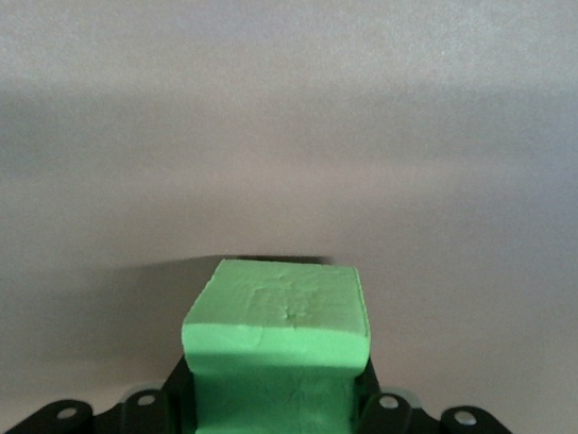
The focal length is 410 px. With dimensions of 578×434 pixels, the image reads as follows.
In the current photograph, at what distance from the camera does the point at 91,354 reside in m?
0.198

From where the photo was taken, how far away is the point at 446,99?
7.07 inches

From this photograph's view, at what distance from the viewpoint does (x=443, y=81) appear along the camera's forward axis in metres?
0.177

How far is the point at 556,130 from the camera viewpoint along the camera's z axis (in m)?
0.190

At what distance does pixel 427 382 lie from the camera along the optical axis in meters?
0.228

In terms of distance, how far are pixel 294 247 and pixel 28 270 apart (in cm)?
11.7

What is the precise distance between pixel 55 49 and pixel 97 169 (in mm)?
47

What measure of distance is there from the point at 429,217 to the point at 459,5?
92mm

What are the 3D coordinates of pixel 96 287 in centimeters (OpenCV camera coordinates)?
(-8.7, 3.2, 18.8)

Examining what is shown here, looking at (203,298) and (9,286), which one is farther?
(9,286)

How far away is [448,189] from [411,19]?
77 mm

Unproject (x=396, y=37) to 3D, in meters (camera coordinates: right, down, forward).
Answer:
(0.045, -0.074, 0.169)

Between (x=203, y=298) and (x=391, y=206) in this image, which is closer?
(x=203, y=298)

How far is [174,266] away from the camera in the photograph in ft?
0.620

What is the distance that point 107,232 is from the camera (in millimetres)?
181

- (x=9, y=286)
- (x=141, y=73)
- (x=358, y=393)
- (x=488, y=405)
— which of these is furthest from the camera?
(x=488, y=405)

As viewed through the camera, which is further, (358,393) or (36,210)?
(36,210)

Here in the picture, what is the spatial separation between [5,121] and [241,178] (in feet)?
0.306

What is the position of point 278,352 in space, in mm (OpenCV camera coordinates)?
(-3, 42, 127)

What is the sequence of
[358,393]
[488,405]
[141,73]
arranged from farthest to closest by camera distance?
[488,405] → [141,73] → [358,393]

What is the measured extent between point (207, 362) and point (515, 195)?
16.3 cm

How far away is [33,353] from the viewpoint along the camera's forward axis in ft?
0.637

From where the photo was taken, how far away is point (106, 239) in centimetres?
18.2
